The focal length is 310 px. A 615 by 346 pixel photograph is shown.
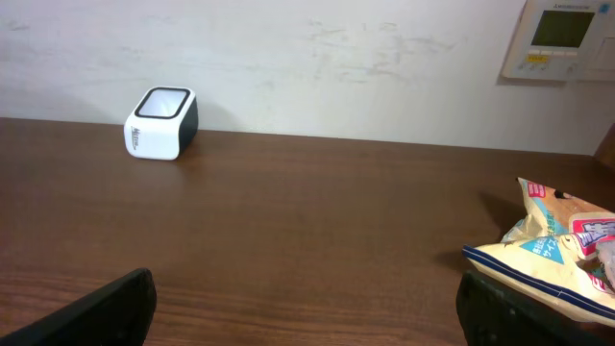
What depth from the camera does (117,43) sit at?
563 mm

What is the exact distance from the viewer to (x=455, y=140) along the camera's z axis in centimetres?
61.9

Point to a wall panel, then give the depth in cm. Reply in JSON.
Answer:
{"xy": [563, 38], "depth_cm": 50.7}

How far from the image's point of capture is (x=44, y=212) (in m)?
0.38

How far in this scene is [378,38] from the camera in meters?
0.54

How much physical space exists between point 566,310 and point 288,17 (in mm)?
529

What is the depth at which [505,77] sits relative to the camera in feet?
1.81

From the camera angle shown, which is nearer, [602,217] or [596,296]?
[596,296]

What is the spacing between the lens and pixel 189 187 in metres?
0.45

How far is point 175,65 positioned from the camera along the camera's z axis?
578 millimetres

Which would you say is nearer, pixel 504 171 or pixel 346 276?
pixel 346 276

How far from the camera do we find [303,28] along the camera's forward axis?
53.7 centimetres

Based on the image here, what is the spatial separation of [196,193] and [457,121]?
0.49 m

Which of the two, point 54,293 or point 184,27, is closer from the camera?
point 54,293

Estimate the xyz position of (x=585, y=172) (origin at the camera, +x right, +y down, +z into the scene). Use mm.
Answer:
(505, 1, 555)

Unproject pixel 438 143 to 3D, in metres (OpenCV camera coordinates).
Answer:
(0.269, -0.057, 0.625)

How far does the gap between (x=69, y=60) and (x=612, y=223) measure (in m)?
0.84

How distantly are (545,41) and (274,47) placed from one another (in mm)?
455
